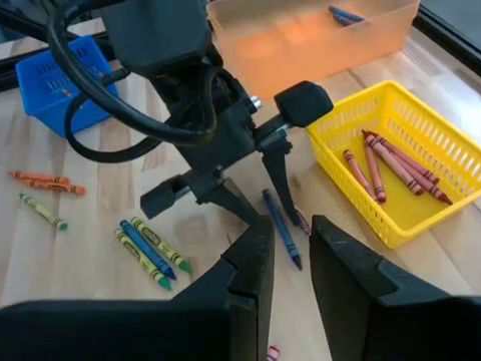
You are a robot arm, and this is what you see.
From the hand's current position, the yellow bin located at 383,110 is to the right.
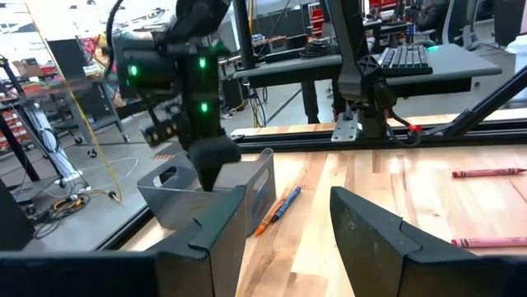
From the hand's current position, the red crayon located at 506,172 is to the right.
